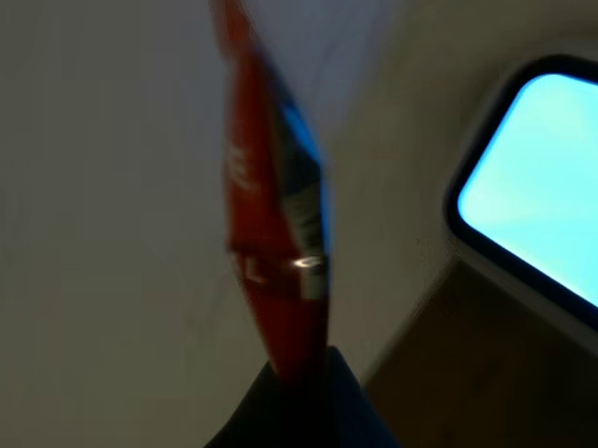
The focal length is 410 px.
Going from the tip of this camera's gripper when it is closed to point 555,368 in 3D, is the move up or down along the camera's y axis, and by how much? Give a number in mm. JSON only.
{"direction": "down", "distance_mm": 38}

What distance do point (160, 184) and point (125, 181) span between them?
0.016 metres

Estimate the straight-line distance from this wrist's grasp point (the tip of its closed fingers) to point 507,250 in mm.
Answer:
96

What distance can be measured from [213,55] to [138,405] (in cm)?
25.0

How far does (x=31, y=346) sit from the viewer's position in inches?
9.43

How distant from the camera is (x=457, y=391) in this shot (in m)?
0.244

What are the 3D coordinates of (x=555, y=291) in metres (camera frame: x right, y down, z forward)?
(0.086, 0.023, 0.134)

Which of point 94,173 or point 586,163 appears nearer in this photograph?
point 586,163

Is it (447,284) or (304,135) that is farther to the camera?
(447,284)

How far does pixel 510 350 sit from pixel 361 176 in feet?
0.411

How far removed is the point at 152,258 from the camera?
22.4cm

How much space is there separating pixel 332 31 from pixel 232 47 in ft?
0.145

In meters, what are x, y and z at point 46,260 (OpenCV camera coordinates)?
(-0.131, 0.019, 0.209)

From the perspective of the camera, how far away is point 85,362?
25.7cm

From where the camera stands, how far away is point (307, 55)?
180 millimetres

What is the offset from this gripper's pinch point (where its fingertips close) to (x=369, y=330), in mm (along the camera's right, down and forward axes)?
(53, 46, 209)

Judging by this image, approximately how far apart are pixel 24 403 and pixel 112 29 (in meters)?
0.246

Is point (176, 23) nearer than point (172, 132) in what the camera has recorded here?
Yes

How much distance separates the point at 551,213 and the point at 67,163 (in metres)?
0.199

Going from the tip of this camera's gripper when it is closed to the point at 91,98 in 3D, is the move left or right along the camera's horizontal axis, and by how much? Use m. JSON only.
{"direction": "left", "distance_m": 0.088}

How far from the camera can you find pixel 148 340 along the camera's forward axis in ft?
0.849

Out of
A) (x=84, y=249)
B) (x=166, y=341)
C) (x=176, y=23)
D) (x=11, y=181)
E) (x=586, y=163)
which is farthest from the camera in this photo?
(x=166, y=341)

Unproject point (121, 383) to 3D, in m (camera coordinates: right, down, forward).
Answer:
(-0.122, 0.110, 0.277)

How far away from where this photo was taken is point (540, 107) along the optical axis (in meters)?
0.142

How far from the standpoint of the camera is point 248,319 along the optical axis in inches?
10.54

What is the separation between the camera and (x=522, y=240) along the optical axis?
0.475 ft

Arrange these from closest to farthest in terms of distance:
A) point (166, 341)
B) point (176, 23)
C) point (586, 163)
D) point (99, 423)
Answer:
1. point (586, 163)
2. point (176, 23)
3. point (166, 341)
4. point (99, 423)
